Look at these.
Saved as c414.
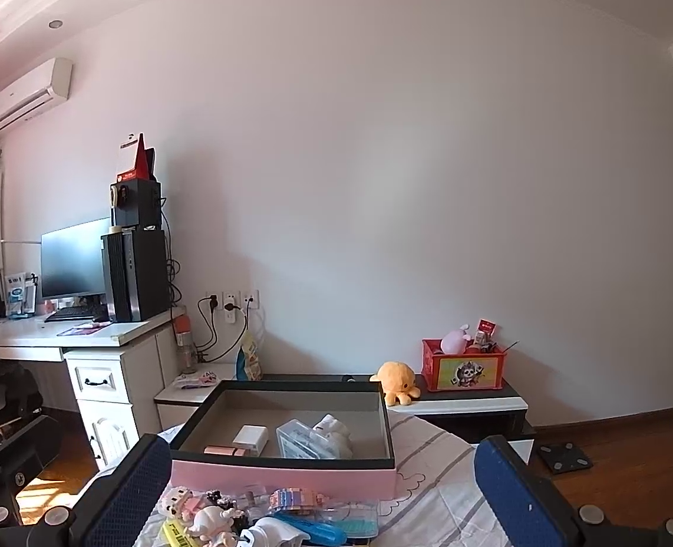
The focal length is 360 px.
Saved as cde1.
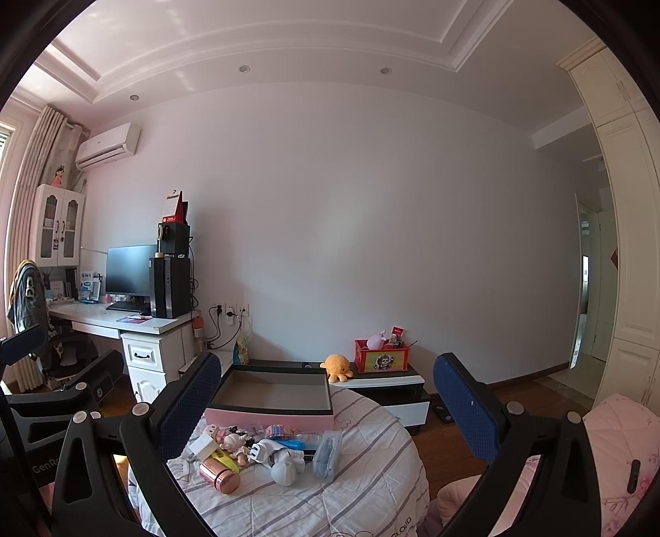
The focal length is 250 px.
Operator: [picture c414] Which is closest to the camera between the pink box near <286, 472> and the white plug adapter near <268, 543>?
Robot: the white plug adapter
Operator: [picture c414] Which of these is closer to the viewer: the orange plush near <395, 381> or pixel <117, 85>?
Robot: That's the orange plush near <395, 381>.
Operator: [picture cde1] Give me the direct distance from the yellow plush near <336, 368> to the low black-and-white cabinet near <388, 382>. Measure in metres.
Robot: Looks like 0.3 meters.
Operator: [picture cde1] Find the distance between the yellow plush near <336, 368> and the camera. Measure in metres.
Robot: About 1.4 meters.
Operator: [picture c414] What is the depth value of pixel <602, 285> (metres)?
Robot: Maybe 1.5 meters.
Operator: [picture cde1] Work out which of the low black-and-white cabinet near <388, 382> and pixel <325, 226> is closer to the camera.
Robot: It's the low black-and-white cabinet near <388, 382>.
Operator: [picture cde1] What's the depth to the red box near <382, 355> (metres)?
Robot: Close to 1.5 meters.
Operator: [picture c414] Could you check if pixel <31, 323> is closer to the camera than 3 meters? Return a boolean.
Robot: true
